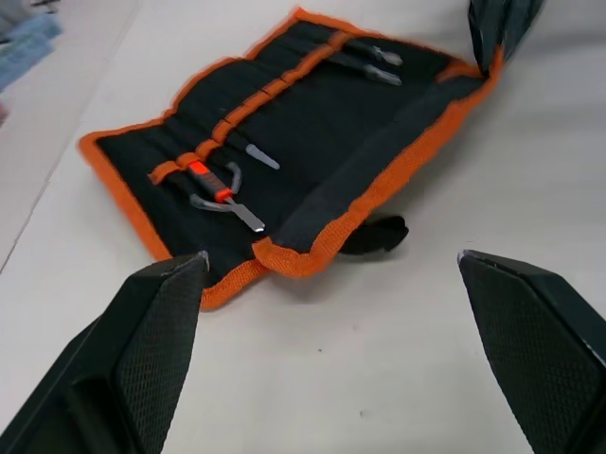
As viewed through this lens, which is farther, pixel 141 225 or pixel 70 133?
pixel 70 133

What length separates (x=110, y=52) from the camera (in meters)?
0.354

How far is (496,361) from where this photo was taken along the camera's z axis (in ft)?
0.274

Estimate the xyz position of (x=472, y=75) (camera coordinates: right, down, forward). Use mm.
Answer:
(87, -77, 189)

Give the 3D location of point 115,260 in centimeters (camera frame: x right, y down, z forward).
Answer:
(-9.5, 1.8, 18.9)

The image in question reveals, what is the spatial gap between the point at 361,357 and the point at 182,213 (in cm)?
12.2

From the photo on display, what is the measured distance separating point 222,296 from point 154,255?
0.151 feet

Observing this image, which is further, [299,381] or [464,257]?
[299,381]

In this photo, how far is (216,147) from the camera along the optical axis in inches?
8.74

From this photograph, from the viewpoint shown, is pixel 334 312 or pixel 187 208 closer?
pixel 334 312

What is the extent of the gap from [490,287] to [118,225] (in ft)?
0.610

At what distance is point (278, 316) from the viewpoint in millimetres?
151

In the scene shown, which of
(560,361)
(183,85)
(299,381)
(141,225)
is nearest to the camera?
(560,361)

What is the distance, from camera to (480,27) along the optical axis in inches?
7.03

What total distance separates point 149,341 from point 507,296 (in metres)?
0.072

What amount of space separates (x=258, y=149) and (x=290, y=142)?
18 millimetres

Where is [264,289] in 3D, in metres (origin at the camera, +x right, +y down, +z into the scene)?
(-0.017, 0.027, 0.160)

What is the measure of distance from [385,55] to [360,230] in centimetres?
12.7

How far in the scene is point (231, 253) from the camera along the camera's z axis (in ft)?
0.584

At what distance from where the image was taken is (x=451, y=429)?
99 mm

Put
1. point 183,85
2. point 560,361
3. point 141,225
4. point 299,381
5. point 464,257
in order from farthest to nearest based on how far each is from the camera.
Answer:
1. point 183,85
2. point 141,225
3. point 299,381
4. point 464,257
5. point 560,361

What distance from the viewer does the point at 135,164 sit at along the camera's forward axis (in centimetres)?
22.5

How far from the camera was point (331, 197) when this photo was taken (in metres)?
0.161
